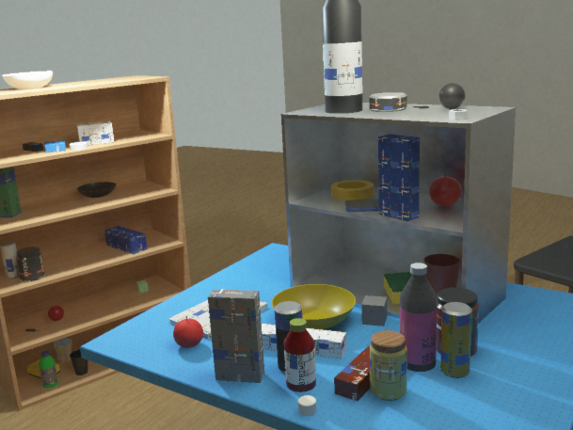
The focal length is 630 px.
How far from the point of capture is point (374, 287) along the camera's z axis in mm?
1579

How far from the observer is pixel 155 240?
2.64m

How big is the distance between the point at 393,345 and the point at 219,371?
1.122 ft

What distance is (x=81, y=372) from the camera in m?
2.47

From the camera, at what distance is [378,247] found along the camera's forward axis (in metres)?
1.70

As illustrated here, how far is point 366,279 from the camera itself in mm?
1628

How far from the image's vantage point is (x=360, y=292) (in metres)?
1.56

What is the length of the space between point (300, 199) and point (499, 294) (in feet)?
1.70

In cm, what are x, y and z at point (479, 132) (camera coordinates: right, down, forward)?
(37.7, -16.2, 124.2)

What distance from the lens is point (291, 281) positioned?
161.2 centimetres

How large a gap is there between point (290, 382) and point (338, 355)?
14.5 cm

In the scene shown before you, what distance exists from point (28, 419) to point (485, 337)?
5.525 ft

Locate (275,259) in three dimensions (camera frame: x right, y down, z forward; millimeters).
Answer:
(-33, 129, 1832)

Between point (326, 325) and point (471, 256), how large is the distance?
1.099 feet

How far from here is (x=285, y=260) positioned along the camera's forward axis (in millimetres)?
1821

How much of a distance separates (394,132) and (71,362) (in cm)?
173.7

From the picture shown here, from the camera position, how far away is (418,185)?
4.467ft

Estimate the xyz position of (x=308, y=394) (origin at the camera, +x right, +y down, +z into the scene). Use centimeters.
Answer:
(4.0, 32.9, 115.1)
